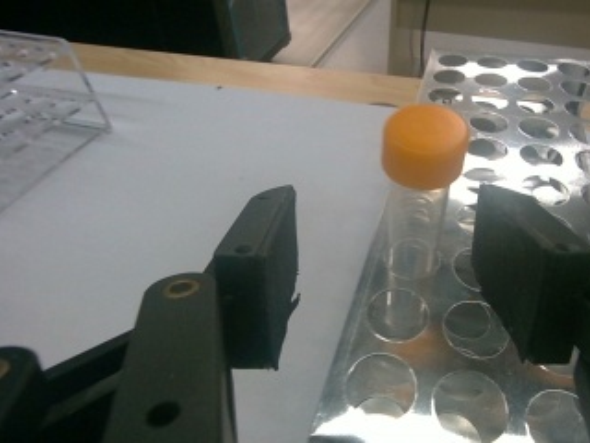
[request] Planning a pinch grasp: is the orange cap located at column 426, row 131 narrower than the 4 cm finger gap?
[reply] yep
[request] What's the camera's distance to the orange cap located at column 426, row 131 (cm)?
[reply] about 9.5 cm
